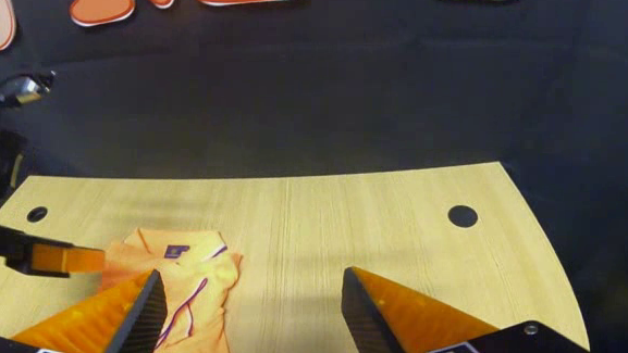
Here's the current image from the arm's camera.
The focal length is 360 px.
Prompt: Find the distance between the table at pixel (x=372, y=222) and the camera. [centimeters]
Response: 56.1 centimeters, roughly.

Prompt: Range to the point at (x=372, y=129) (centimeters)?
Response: Looks like 58.3 centimeters.

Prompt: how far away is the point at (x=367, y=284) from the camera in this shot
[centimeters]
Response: It's roughly 14.2 centimeters from the lens.

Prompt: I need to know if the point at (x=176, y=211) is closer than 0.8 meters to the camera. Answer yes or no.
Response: yes

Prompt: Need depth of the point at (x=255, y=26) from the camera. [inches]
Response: Approximately 16.8 inches.

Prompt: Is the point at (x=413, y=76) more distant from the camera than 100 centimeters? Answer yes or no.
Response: no

